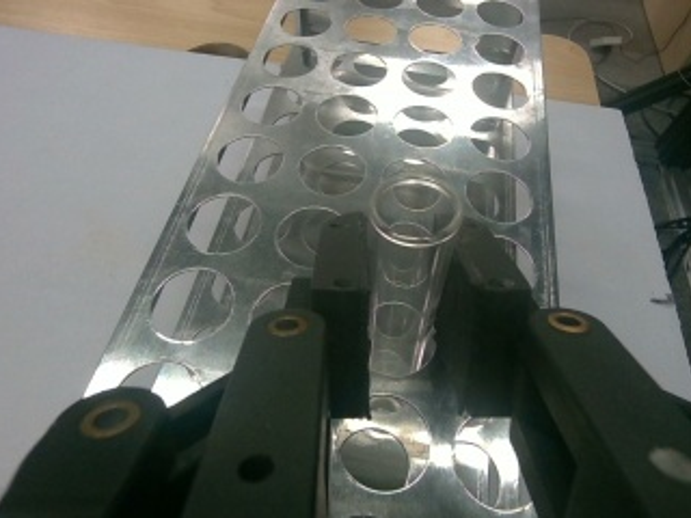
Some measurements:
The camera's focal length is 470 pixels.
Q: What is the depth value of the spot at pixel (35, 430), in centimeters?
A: About 16.4 cm from the camera.
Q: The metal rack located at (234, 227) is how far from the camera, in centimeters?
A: About 12.4 cm.
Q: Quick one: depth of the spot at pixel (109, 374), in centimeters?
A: Depth: 9.0 cm.
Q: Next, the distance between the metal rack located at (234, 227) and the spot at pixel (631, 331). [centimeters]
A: About 17.0 cm.
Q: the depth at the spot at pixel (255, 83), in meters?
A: Approximately 0.153 m.
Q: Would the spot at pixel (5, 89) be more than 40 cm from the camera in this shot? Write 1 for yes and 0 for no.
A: 0
